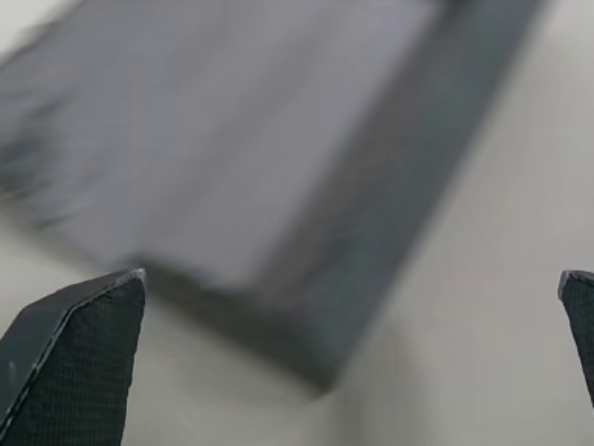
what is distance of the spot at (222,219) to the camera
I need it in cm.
16.8 centimetres
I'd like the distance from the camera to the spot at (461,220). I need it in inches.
6.4 inches
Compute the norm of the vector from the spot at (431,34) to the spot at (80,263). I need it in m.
0.136 metres
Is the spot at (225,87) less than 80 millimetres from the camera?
nope
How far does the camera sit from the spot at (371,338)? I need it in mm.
144 millimetres
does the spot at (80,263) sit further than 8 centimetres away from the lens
yep
